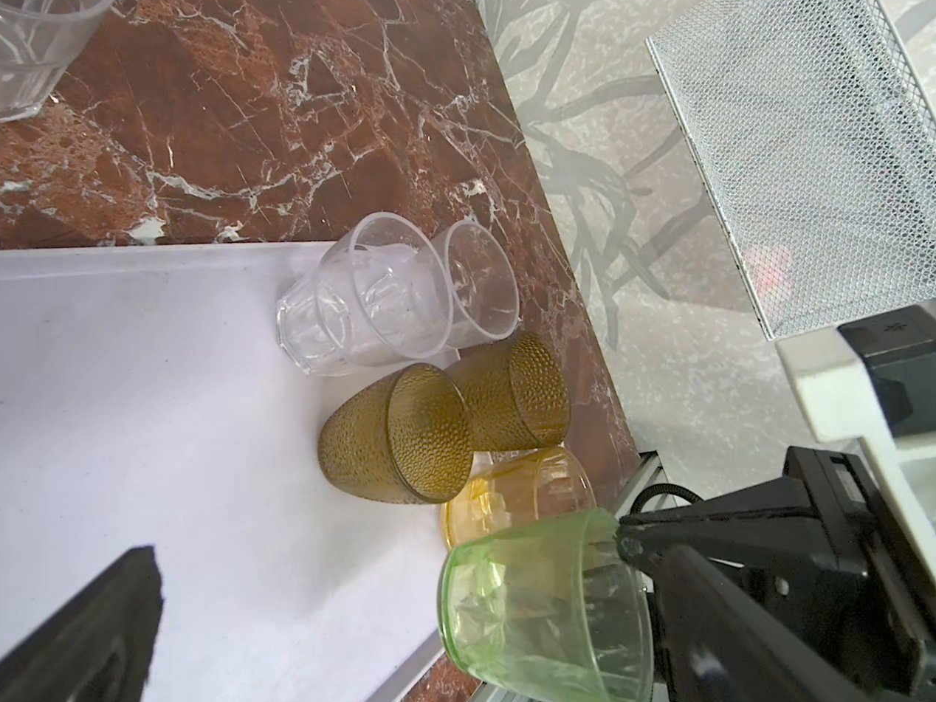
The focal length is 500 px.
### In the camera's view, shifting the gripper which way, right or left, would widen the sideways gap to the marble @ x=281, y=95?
Right.

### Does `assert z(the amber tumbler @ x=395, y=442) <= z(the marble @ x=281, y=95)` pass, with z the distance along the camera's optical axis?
Yes.

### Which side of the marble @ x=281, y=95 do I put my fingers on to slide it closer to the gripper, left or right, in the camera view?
Left.

